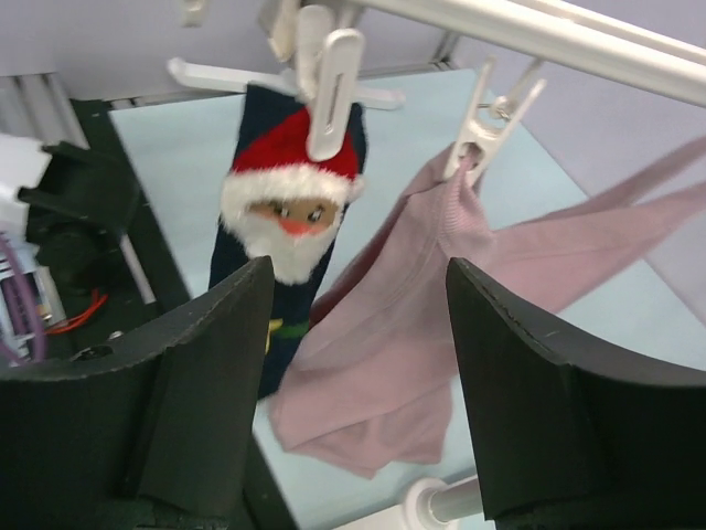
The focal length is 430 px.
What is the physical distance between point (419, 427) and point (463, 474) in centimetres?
7.5

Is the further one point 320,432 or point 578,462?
point 320,432

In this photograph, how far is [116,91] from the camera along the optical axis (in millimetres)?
676

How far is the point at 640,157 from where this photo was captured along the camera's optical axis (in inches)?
27.76

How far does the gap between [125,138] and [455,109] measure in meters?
0.594

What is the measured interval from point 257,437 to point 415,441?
163 mm

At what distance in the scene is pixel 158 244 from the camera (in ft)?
1.697

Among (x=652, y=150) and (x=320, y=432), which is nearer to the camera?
(x=320, y=432)

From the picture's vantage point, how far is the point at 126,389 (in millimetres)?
63

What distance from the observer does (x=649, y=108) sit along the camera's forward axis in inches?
26.71

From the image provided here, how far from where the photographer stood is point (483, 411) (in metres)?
0.102

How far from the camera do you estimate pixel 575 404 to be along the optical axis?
65 millimetres

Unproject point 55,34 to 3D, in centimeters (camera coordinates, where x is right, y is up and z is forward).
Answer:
(-37.5, 23.9, 58.5)

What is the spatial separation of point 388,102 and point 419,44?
0.213 metres

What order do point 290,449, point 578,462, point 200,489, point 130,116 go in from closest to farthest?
point 578,462, point 200,489, point 290,449, point 130,116

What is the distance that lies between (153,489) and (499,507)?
0.074 meters

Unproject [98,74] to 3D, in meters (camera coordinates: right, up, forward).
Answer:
(-0.356, 0.211, 0.646)

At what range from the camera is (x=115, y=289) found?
45.3cm

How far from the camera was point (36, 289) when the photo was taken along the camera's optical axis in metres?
0.411

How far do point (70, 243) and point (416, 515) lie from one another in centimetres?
38.7

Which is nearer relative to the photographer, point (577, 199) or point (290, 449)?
point (290, 449)

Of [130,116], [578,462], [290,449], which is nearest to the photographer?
[578,462]

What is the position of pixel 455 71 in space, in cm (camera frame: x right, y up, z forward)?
(24.3, 33.1, 95.9)
